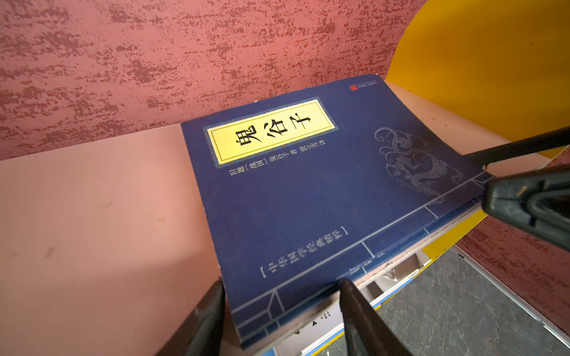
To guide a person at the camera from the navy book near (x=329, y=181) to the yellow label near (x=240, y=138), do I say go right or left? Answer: left
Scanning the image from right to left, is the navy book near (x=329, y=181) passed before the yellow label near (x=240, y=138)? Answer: yes
